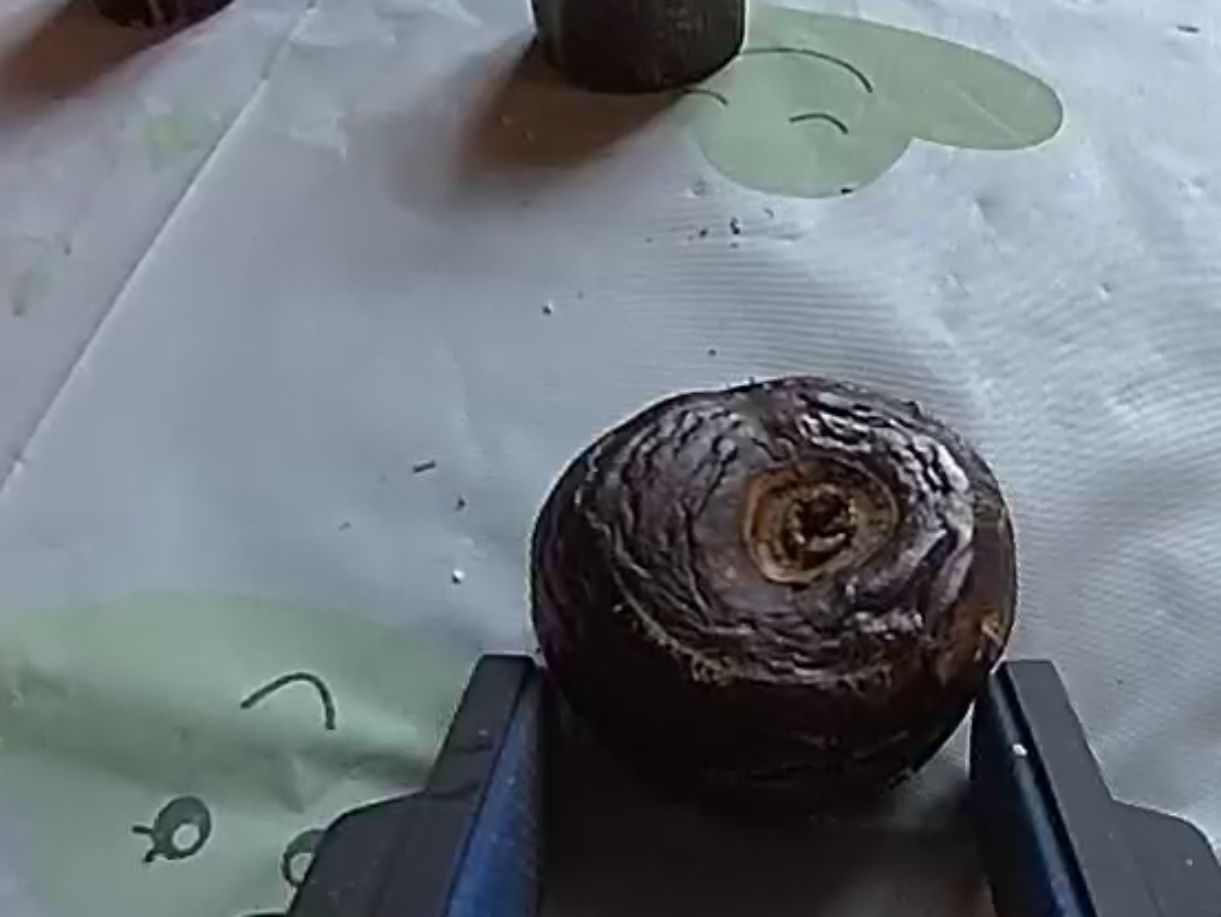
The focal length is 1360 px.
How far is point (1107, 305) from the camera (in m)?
0.166
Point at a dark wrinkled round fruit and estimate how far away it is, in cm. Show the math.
Pixel: (774, 580)
Endpoints: (532, 596), (1014, 596)
Apparent span = 1014 - 532 = 482 px
Physical span ≈ 4.2 cm
Depth = focal length · physical span / apparent span = 1360 · 4.2 / 482 = 11.9 cm
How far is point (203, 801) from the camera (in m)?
0.118
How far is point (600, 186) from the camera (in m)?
0.181
